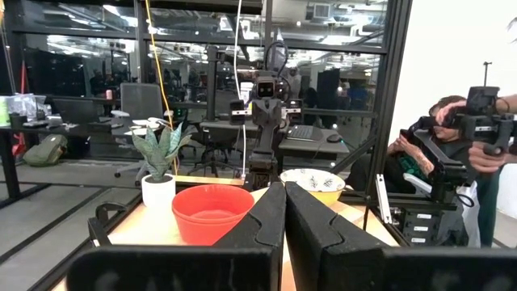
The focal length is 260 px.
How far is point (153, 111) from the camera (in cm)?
340.3
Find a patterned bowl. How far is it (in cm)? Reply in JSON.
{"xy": [318, 181], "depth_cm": 53.4}
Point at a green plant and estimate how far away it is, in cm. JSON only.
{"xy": [160, 150], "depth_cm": 79.3}
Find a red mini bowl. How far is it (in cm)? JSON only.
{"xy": [211, 206], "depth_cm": 44.5}
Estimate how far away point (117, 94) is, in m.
3.558
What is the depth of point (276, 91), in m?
0.667
